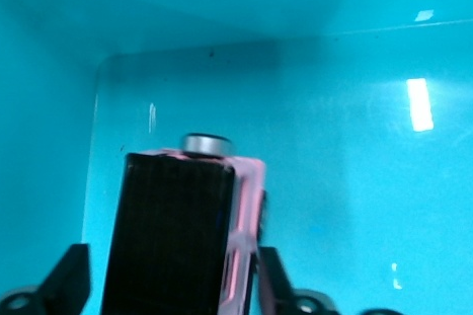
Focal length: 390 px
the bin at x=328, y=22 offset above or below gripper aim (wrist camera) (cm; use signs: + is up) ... 10.2
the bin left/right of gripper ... right
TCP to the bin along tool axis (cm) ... 2.5
